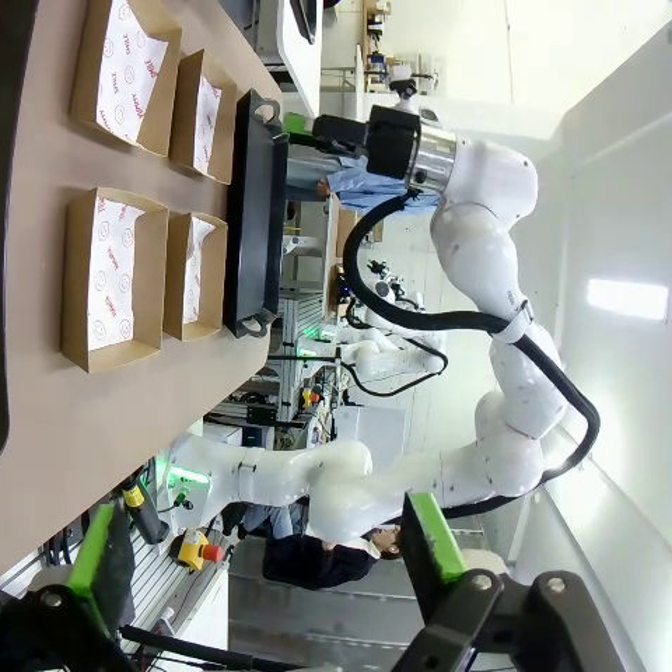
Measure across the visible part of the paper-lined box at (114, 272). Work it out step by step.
Physical span ≈ 15.5 cm
Edge pixels: (110, 367), (118, 190)
Apparent span = √((118 - 110)² + (367 - 190)²) = 177 px
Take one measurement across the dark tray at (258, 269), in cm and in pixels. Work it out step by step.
Physical span ≈ 40.6 cm
Edge pixels: (250, 334), (261, 96)
Apparent span = √((261 - 250)² + (334 - 96)²) = 238 px
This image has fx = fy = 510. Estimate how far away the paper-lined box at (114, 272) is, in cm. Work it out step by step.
Distance = focal length · physical span / apparent span = 510 · 15.5 / 177 = 44.7 cm
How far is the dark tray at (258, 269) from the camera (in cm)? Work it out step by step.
Distance = focal length · physical span / apparent span = 510 · 40.6 / 238 = 87.0 cm
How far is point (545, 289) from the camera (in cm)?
407.5
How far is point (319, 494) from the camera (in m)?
0.90
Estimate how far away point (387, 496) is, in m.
0.83
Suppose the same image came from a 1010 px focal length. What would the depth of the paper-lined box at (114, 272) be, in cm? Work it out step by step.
Distance = focal length · physical span / apparent span = 1010 · 15.5 / 177 = 88.4 cm
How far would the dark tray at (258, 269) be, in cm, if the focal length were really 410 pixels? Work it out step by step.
Distance = focal length · physical span / apparent span = 410 · 40.6 / 238 = 69.9 cm
